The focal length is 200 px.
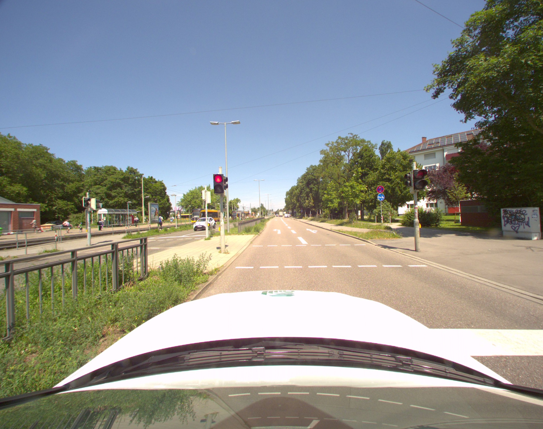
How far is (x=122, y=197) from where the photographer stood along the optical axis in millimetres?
55836

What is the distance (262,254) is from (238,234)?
7363 millimetres

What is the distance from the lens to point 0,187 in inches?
1625

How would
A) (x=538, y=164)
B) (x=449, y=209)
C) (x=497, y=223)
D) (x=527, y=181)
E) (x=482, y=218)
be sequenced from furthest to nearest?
(x=449, y=209) > (x=482, y=218) > (x=497, y=223) > (x=527, y=181) > (x=538, y=164)

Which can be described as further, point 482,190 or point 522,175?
point 482,190

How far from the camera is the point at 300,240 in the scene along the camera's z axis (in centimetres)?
1162

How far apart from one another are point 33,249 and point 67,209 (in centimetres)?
7028

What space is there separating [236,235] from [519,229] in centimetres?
1458

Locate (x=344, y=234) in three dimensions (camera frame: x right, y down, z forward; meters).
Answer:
(4.78, 1.48, 14.10)

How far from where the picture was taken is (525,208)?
8900 mm

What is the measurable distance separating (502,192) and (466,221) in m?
8.36

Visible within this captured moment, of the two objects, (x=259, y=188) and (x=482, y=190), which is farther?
(x=259, y=188)

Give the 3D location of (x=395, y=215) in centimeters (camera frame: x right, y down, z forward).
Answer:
(1526, 30, 2571)

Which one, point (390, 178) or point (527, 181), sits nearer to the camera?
point (527, 181)

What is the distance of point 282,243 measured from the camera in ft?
34.6

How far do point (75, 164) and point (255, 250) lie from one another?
85360 mm

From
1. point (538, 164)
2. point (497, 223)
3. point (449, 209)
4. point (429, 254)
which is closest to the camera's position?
point (429, 254)

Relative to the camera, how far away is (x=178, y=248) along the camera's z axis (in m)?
9.09

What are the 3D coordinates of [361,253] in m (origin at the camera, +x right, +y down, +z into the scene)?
(3.27, 1.49, 7.69)

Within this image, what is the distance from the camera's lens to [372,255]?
7.30 m

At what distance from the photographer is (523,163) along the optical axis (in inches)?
407

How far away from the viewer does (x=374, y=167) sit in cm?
3631

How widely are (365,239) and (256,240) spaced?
6055mm
